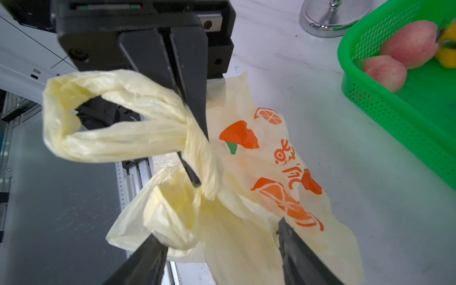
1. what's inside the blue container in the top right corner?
the container there is green, not blue, and it has some pinkish and yellow fruit-like items in it.
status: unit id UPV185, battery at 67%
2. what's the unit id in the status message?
the unit id is UPV185.
3. Determine the displacement, expressed in the gripper frame, that brings the fingertips to the basket at pixel (x=406, y=118). Give it in cm. Round it.
Approximately 25 centimetres right, 2 centimetres up and 14 centimetres forward.
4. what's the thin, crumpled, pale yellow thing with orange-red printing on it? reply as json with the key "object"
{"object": "plastic bag"}
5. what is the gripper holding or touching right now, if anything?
a crumpled plastic bag
